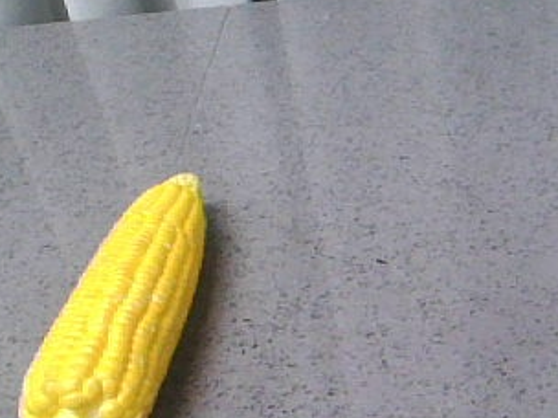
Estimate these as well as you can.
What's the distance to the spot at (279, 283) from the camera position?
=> Around 43.2 cm.
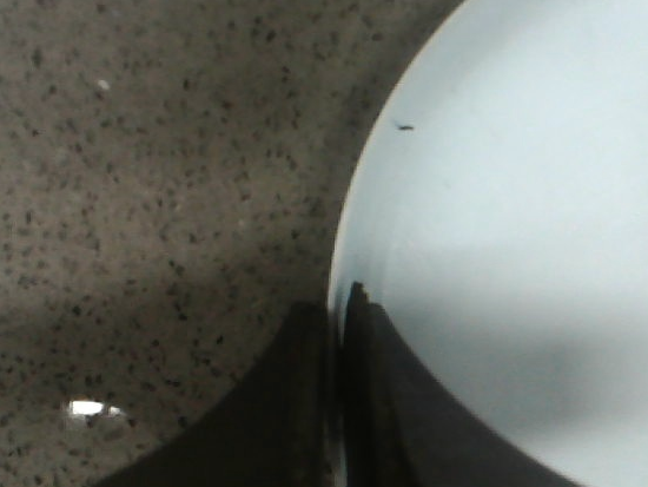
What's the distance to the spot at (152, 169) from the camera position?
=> Around 13.4 cm.
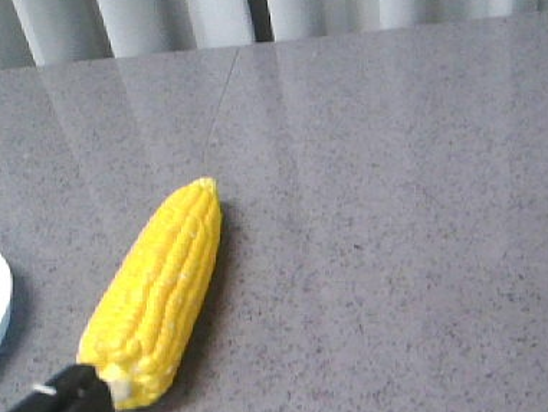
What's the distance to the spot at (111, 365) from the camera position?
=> Around 33.3 cm.
